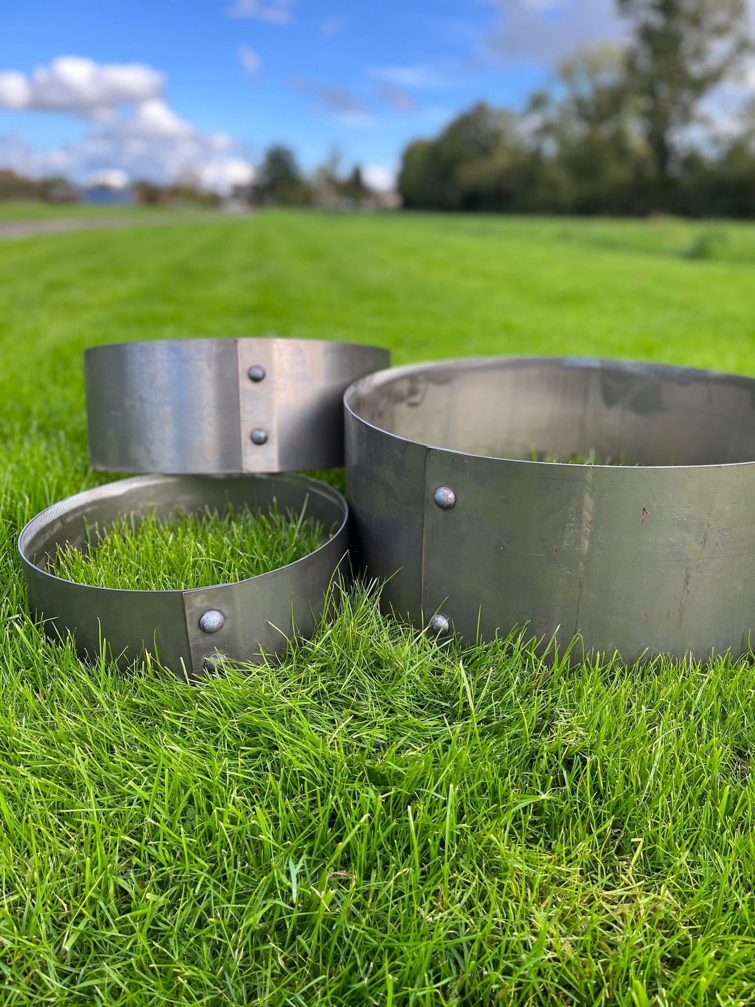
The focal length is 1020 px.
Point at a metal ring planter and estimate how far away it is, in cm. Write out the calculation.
Location: (196, 608)
Opposite edges: (27, 584), (338, 566)
Apparent size = √((338 − 27)² + (584 − 566)²) = 312 px
Real size ≈ 28.5 cm
Distance from the camera = focal length × real size ÷ apparent size = 1020 × 28.5 ÷ 312 = 93.2 cm
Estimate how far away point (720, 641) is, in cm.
94.5
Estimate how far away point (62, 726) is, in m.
0.851
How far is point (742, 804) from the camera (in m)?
0.823
